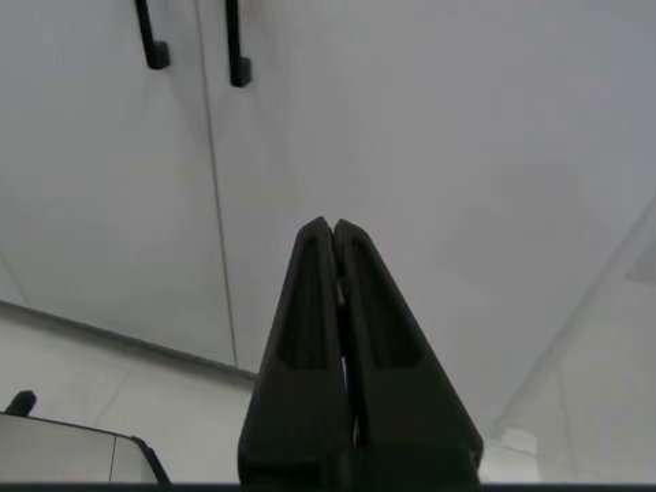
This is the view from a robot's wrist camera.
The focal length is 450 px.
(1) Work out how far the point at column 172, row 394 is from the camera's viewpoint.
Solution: 76.5 cm
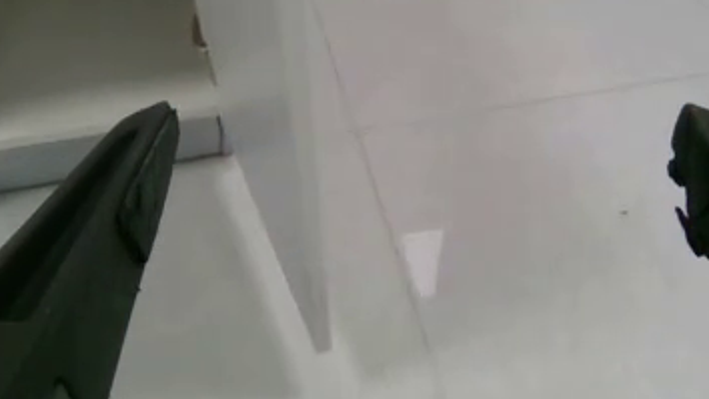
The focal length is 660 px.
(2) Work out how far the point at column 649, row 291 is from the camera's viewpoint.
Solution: 83.1 cm
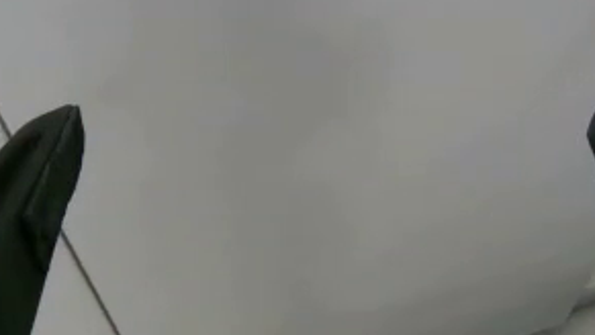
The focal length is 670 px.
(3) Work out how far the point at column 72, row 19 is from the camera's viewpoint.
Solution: 24.2 cm
